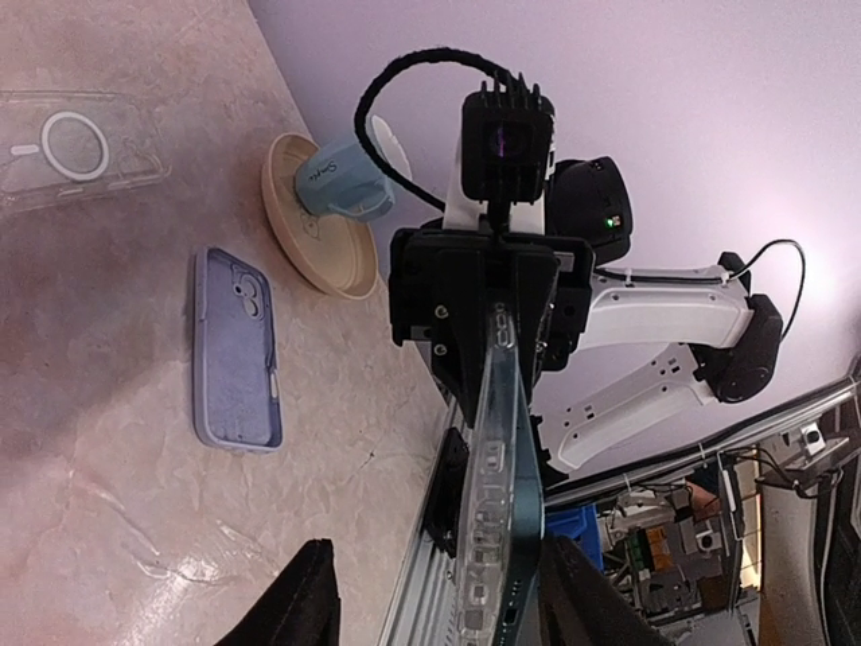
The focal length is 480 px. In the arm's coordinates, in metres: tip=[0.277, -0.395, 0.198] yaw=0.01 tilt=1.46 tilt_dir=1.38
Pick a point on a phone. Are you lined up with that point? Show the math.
Phone: at (237, 409)
Where the gripper would land if it went straight down: (437, 559)
Gap right in the picture ≈ 0.059 m, after correcting for the viewing angle (in raw pixels, the point is left of the landing spot)
Gap up in the picture ≈ 0.160 m
Picture right, in the arm's axes = (cos(yaw), sin(yaw)) = (cos(0.01), sin(0.01)) = (1.000, 0.010)
Picture up, in the arm's axes = (-sin(yaw), cos(yaw)) = (-0.010, 1.000)
Move = gap right · picture right + gap up · picture up = 0.059 · (1.000, 0.010) + 0.160 · (-0.010, 1.000) = (0.057, 0.161) m
Target = tip + move = (0.277, -0.395) + (0.057, 0.161) = (0.334, -0.234) m
Distance to move = √(0.057² + 0.161²) = 0.171 m
Lined up (within 0.02 m)? 0.171 ≥ 0.02, so no
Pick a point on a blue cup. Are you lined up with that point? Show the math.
Blue cup: at (339, 182)
Where the gripper would land if it went straight down: (437, 559)
Gap right in the picture ≈ 0.028 m, after correcting for the viewing angle (in raw pixels, the point is left of the landing spot)
Gap up in the picture ≈ 0.409 m
Picture right, in the arm's axes = (cos(yaw), sin(yaw)) = (cos(0.01), sin(0.01)) = (1.000, 0.010)
Picture up, in the arm's axes = (-sin(yaw), cos(yaw)) = (-0.010, 1.000)
Move = gap right · picture right + gap up · picture up = 0.028 · (1.000, 0.010) + 0.409 · (-0.010, 1.000) = (0.024, 0.409) m
Target = tip + move = (0.277, -0.395) + (0.024, 0.409) = (0.301, 0.014) m
Distance to move = √(0.024² + 0.409²) = 0.410 m
Lined up (within 0.02 m)? 0.410 ≥ 0.02, so no
